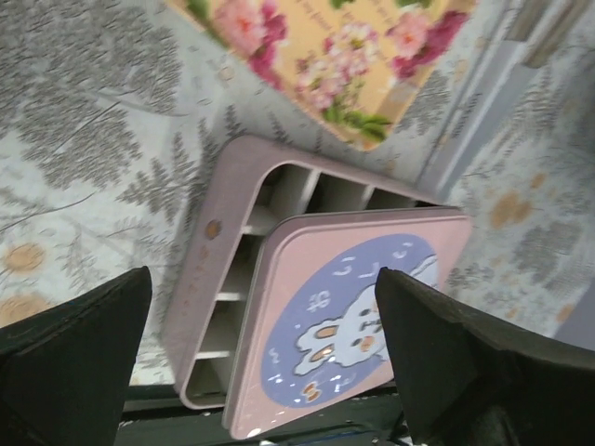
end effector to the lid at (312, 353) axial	0.04 meters
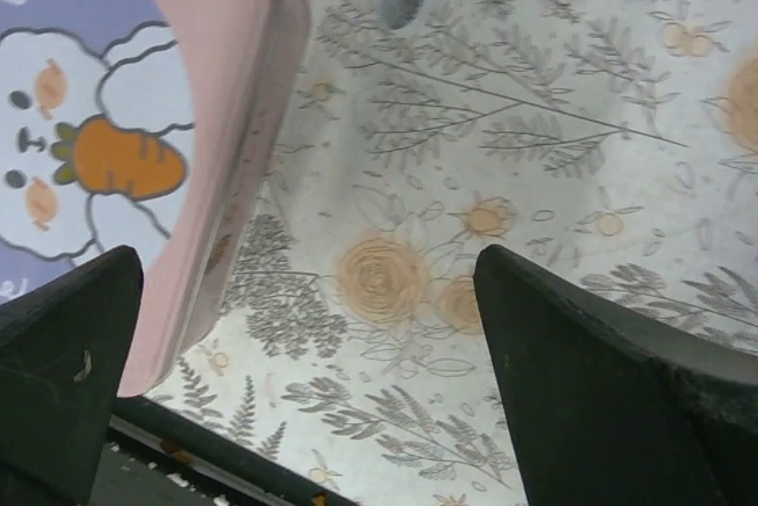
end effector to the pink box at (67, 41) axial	0.10 meters
